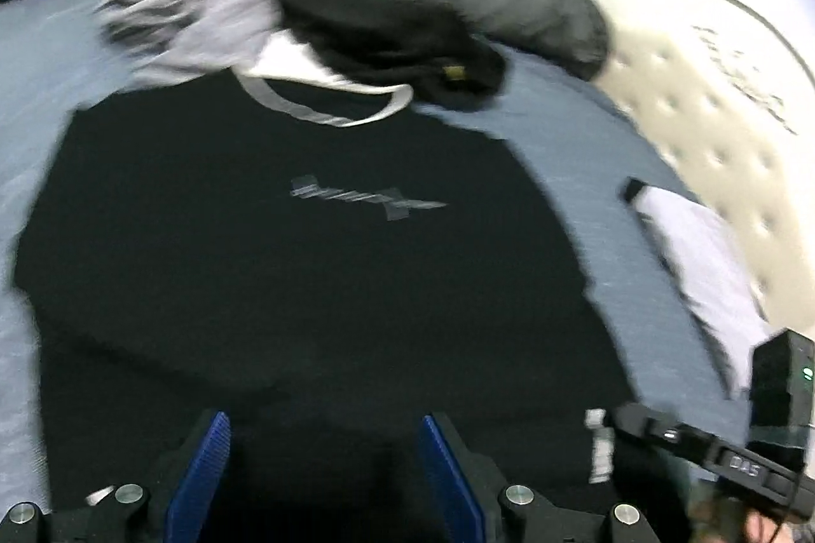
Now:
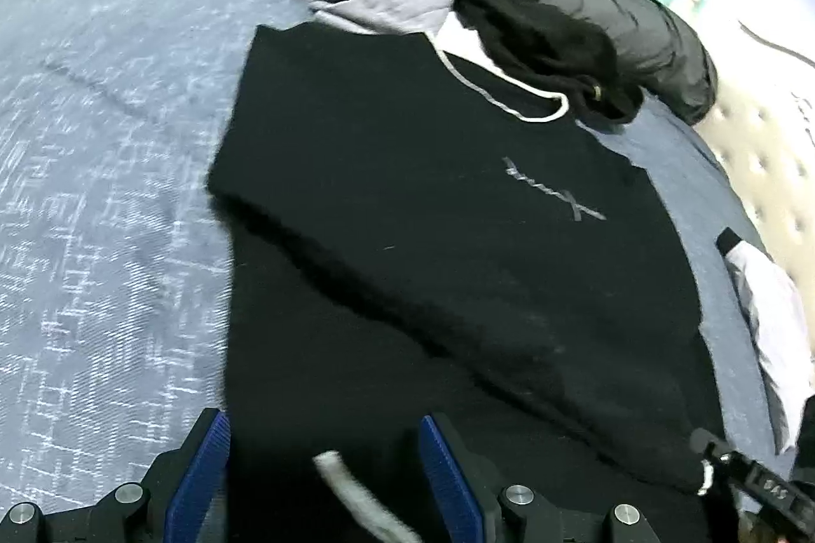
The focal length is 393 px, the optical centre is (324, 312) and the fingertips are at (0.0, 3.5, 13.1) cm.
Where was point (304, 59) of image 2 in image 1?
[109, 131]
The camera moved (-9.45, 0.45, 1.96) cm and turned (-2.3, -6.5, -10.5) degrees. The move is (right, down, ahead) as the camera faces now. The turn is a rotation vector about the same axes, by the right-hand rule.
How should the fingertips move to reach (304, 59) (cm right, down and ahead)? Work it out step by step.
Same point in image 1: (109, 131)
Lens distortion: too large to triangulate
Estimated depth ~ 23.4 cm
Right of the camera ~ -1.4 cm
Down from the camera ~ -17.8 cm
Offset = (right, down, depth) - fingertips = (-1.4, -17.8, 23.4) - (0.0, 3.5, 13.1) = (-1.4, -21.3, 10.3) cm
Between the fingers? no
